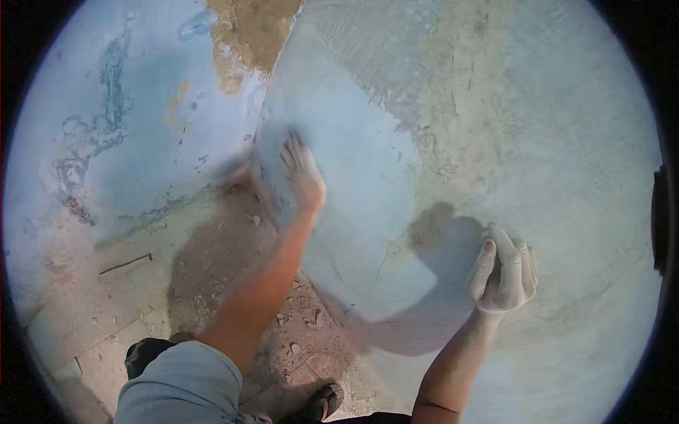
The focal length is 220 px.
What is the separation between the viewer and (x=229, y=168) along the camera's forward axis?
2.030 feet

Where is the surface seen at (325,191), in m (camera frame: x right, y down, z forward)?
(-0.024, -0.057, 0.419)

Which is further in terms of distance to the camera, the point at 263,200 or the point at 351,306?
the point at 263,200

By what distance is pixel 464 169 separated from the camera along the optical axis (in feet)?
0.753

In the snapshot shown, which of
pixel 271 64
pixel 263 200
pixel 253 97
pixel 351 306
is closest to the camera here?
pixel 271 64

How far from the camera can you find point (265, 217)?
2.382 ft

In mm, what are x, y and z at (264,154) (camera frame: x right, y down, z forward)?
(-207, -188, 573)

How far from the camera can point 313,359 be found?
24.55 inches

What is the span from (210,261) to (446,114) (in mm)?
726

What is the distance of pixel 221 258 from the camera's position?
2.077 feet

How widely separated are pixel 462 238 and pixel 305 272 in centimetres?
53.8

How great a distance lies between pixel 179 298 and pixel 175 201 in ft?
1.027

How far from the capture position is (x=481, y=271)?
0.626ft

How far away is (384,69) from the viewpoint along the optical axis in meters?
0.237

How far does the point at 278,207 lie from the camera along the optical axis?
0.643m

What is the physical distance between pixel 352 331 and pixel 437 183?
1.827ft

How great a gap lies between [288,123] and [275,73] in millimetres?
127

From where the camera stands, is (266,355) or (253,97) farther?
(266,355)

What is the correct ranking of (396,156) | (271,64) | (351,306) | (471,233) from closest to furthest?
1. (471,233)
2. (396,156)
3. (271,64)
4. (351,306)

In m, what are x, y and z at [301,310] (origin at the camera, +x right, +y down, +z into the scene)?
(-0.121, 0.301, 0.681)

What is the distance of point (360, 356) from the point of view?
67.4cm

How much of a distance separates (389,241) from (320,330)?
48.4 centimetres
